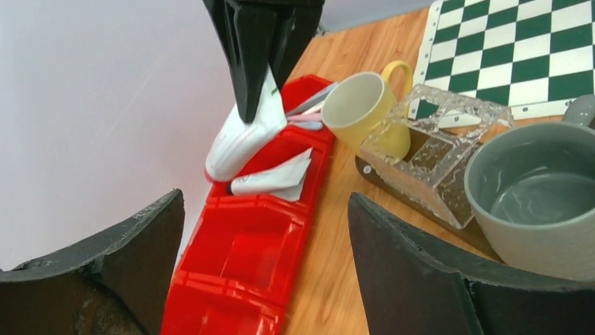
- Looking down the gripper's axis, how far ahead of the tips is the small white toothpaste tube at x=279, y=181 in cm? Return JSON.
- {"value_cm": 20.2}
- Find the left/right offset of the small white toothpaste tube at x=279, y=181 relative to the tips of the gripper. Measure in cm. Return JSON. Count left as positive.
- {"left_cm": -1.4}
